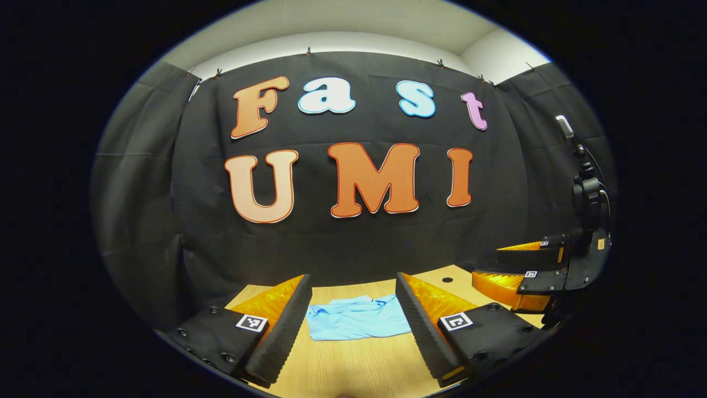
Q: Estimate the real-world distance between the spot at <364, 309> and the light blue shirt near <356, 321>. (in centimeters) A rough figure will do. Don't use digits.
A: Eight centimetres.
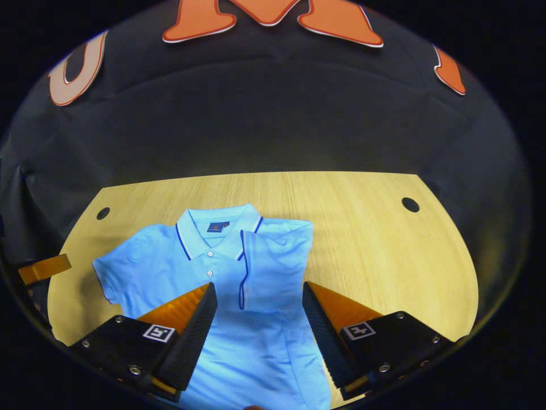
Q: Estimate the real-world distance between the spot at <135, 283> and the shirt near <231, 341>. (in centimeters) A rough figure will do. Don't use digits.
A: Nineteen centimetres.
